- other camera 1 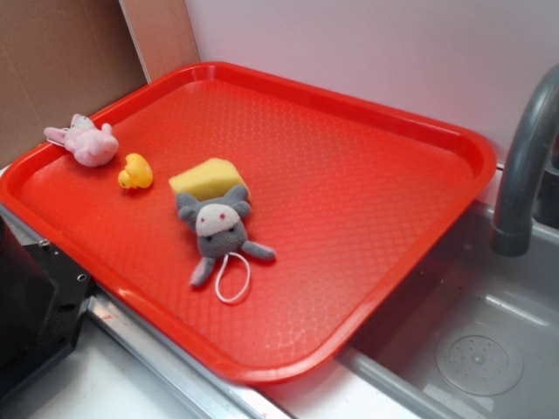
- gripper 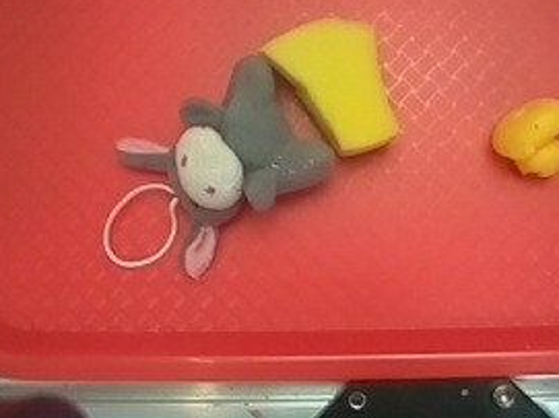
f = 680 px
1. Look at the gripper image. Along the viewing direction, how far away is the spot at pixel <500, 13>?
0.289 meters.
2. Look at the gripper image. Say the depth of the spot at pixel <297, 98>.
0.281 meters.
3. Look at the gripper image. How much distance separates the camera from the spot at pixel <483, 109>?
0.286 meters.
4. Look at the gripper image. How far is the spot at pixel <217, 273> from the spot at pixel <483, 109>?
0.134 meters.
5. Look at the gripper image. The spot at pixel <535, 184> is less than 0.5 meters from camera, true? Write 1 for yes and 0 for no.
1
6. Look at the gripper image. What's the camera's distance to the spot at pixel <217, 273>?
0.296 meters.
